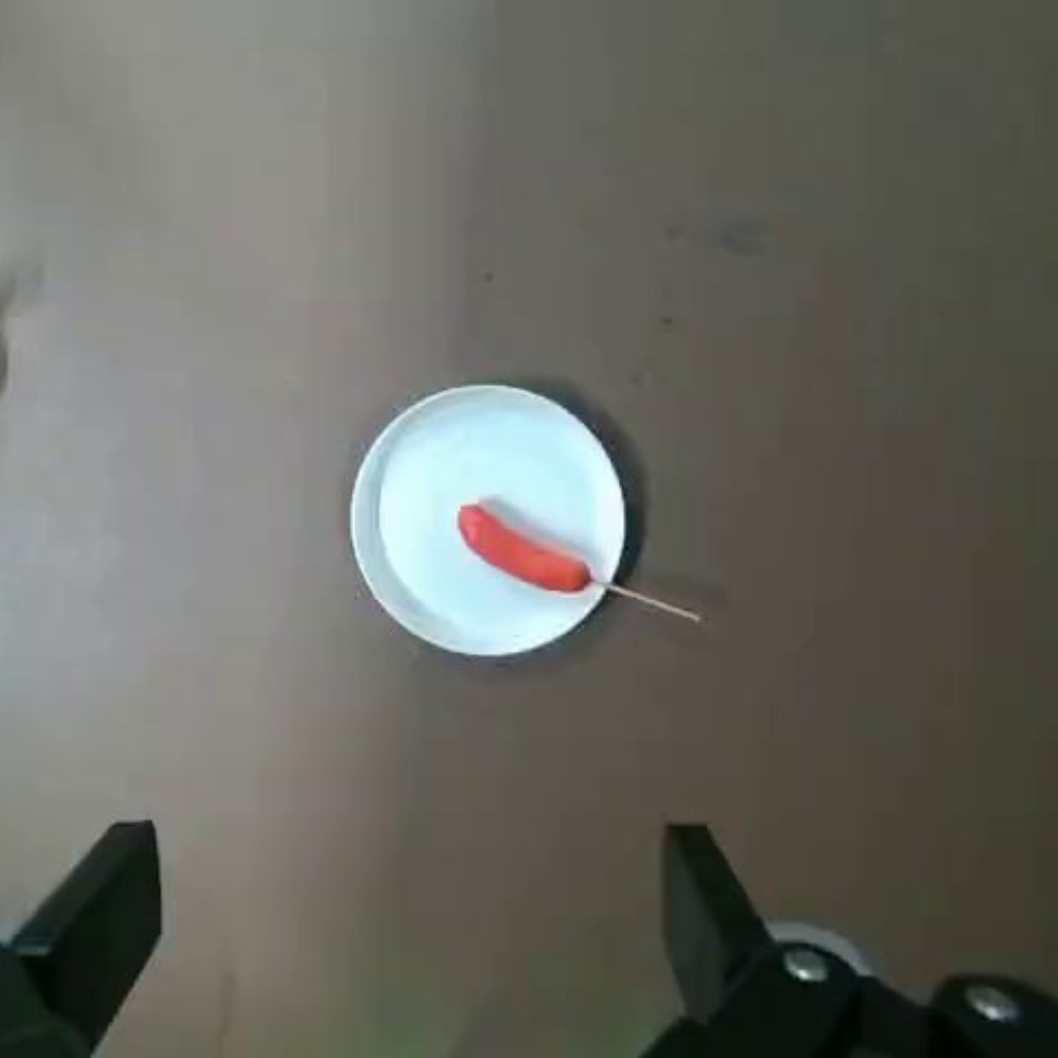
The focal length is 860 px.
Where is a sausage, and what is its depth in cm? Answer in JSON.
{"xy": [508, 549], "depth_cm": 56.9}
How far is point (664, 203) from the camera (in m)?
0.546
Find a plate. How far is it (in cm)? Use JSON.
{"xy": [508, 450], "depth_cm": 57.7}
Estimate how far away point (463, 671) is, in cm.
61.3
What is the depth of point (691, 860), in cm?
12.3
